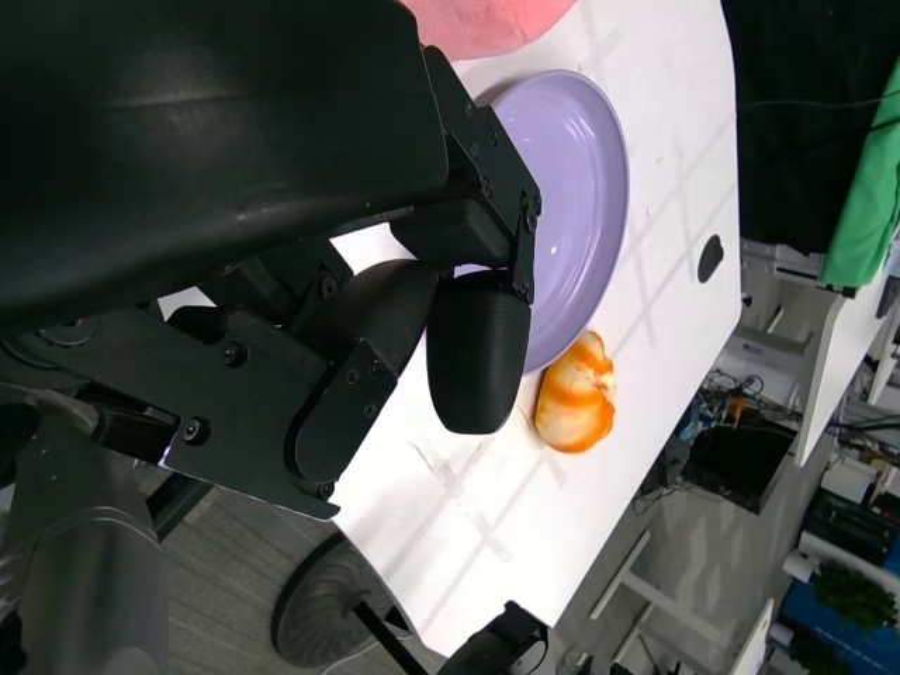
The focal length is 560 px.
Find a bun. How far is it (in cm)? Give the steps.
Location: (577, 398)
Edge pixels: (573, 342), (573, 453)
Apparent span = 453 - 342 = 111 px
Actual span ≈ 9.7 cm
Distance from the camera = focal length × actual span / apparent span = 560 × 9.7 / 111 = 48.9 cm
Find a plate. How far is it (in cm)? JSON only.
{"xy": [577, 184], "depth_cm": 42.1}
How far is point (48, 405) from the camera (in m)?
0.591
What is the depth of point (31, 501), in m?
0.455
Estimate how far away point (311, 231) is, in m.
0.073
